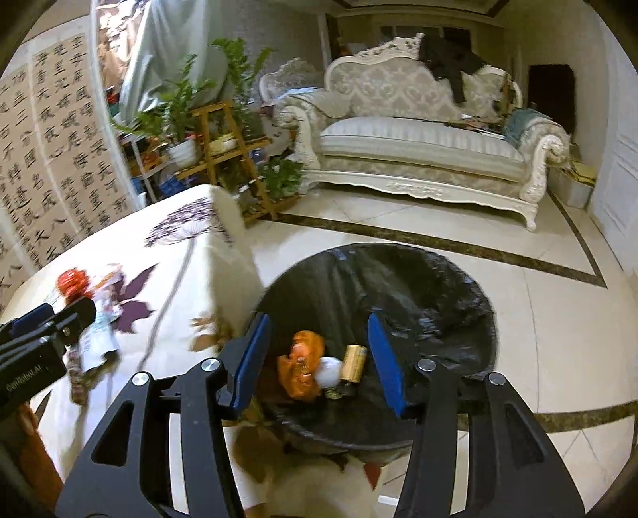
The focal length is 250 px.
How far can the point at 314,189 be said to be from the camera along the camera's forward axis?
1728 mm

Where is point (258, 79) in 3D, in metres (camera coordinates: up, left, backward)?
(2.200, 0.762, -2.382)

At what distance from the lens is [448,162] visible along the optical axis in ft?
3.753

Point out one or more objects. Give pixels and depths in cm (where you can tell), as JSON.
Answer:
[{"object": "white ball", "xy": [329, 370], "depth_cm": 27.4}, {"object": "orange bag", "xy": [300, 364], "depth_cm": 26.2}, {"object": "sofa", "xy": [418, 148], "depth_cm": 117.6}, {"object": "wrapper", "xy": [95, 338]}, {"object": "black-lined trash bin", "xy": [438, 303], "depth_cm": 30.0}, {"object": "plant shelf", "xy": [219, 151], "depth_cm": 110.7}]

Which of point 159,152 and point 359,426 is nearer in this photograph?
point 359,426

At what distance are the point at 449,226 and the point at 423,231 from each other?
0.179 meters

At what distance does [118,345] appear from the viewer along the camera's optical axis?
0.154 meters

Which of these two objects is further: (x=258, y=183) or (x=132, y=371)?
(x=258, y=183)

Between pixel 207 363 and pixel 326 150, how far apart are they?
1.530m

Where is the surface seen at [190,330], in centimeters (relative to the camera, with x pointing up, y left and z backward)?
(-5.6, 10.0, -16.5)

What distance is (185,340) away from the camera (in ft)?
0.518

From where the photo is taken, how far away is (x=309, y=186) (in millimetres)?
1722

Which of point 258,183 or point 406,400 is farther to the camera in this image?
point 258,183

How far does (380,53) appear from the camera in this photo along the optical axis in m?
1.484

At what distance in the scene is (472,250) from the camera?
108.7cm

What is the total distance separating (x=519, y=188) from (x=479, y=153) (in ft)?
1.141

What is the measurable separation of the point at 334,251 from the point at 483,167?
48.13 inches

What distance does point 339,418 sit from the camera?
0.706 feet
